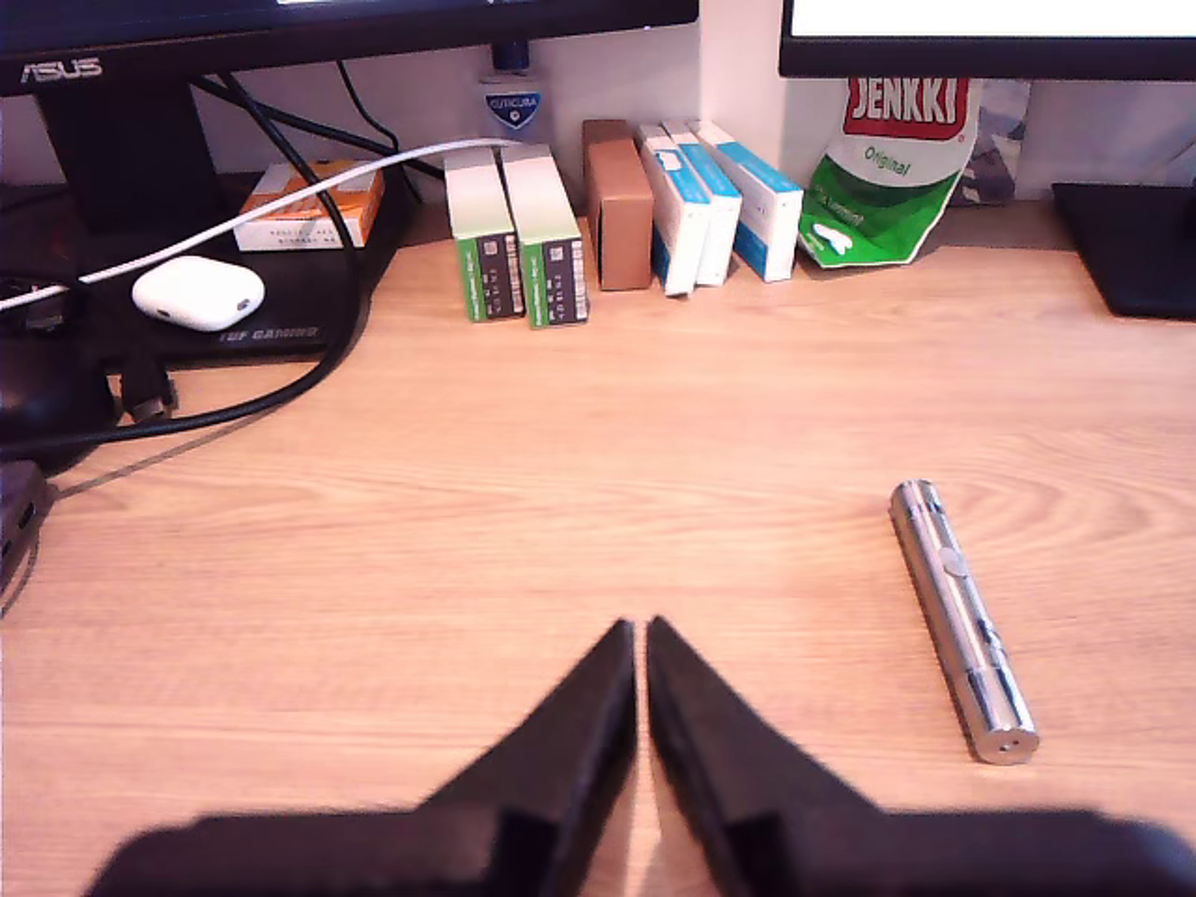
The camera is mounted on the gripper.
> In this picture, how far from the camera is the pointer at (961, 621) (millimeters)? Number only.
264
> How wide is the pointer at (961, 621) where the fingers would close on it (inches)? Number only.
0.7
